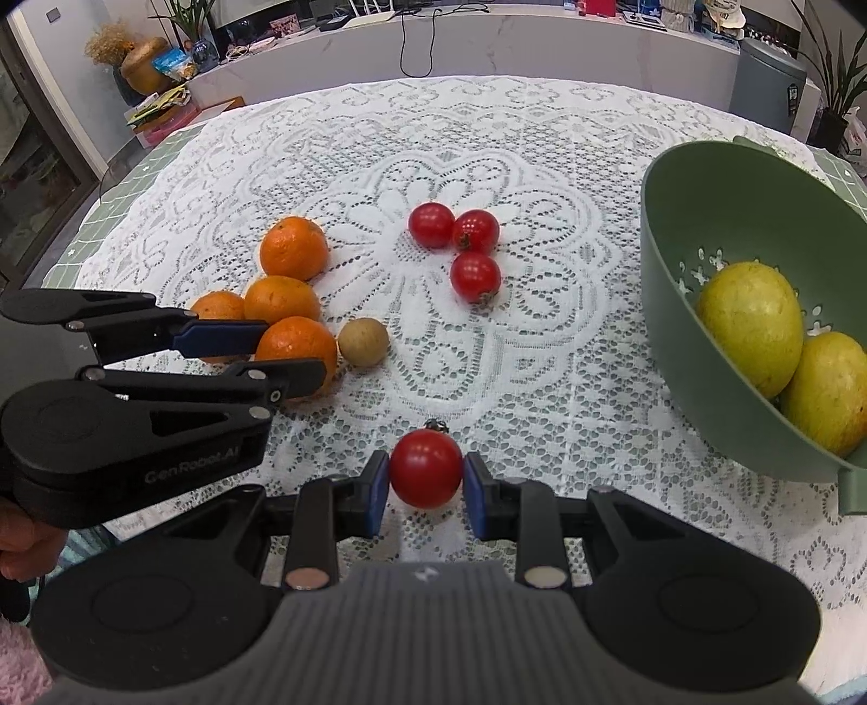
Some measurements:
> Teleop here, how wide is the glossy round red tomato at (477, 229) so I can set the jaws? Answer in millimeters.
28mm
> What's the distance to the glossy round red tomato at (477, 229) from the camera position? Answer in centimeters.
22.9cm
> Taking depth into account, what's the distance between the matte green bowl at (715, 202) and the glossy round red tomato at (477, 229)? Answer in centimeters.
15.4cm
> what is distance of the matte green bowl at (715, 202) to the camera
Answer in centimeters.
18.8cm
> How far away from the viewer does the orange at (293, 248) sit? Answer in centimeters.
24.1cm
